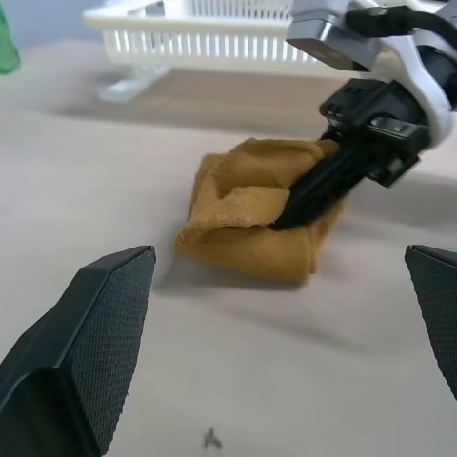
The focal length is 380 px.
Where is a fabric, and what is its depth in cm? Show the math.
Location: (241, 186)
Edge pixels: (243, 272), (285, 140)
Apparent size = sqrt((285 - 243)^2 + (272 - 140)^2) = 139 px
Real size: about 7.7 cm
Distance = focal length * real size / apparent size = 380 * 7.7 / 139 = 21.1 cm
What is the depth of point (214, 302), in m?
0.200
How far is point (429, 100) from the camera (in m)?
0.191
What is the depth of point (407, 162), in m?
0.200
